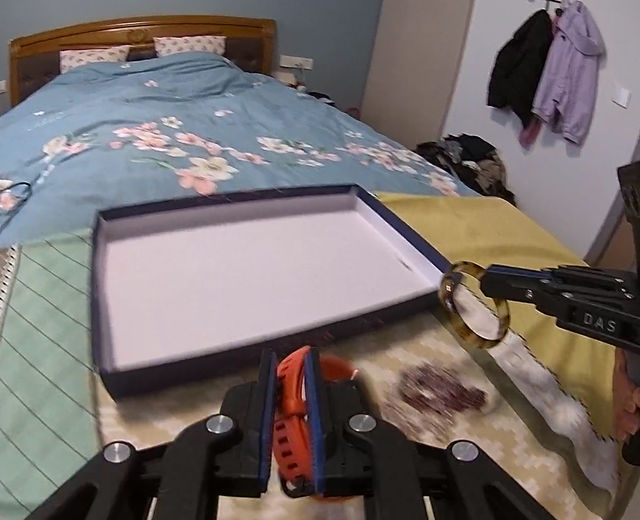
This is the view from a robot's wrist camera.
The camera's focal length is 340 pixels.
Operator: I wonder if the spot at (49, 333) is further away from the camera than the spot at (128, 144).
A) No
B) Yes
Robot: A
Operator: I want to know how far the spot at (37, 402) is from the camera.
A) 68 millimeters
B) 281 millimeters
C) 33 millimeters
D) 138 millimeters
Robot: D
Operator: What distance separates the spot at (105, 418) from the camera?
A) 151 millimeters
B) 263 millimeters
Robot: A
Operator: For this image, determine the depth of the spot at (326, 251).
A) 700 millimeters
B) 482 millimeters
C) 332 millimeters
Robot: C
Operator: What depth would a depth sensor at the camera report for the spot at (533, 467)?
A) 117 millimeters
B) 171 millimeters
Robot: B
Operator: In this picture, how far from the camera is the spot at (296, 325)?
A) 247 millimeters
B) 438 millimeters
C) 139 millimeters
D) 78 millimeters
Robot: A
